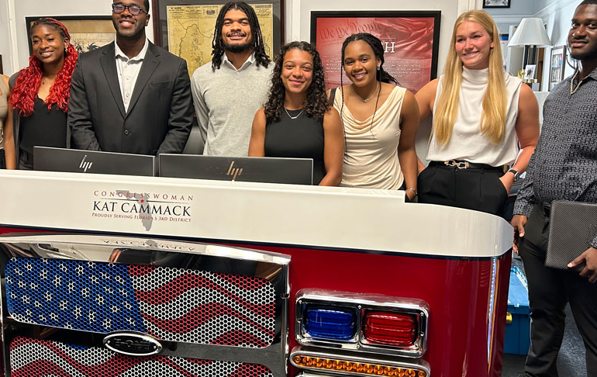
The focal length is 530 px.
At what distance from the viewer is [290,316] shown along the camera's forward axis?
116 centimetres

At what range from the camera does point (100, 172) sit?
4.75ft

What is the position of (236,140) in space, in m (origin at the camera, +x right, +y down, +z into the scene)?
(-0.32, -0.25, 2.74)

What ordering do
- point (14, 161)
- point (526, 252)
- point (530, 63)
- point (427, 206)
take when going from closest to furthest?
point (427, 206) < point (526, 252) < point (14, 161) < point (530, 63)

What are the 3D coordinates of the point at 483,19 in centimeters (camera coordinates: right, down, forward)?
(90, -82, 257)

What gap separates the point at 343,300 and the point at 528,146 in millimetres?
1940

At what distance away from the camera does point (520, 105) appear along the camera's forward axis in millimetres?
2604

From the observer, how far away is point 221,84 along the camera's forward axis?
279 centimetres

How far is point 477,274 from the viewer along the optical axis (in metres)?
1.09

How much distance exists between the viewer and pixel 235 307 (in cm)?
117

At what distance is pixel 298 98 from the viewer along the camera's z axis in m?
2.46

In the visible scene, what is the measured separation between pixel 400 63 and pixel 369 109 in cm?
96

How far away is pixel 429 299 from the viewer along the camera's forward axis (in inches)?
43.4

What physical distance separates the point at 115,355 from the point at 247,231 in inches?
17.7

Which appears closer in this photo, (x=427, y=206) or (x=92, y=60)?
(x=427, y=206)

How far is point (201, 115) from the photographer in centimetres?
291

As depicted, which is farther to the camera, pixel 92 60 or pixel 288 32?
pixel 288 32

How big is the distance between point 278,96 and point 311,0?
124cm

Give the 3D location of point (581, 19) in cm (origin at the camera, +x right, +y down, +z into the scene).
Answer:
(118, -71, 222)

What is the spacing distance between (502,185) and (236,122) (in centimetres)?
134

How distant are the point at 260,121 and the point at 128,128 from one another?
753 mm

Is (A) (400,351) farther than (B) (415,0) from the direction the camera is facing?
No

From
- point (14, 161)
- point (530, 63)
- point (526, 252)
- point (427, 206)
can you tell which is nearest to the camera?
point (427, 206)
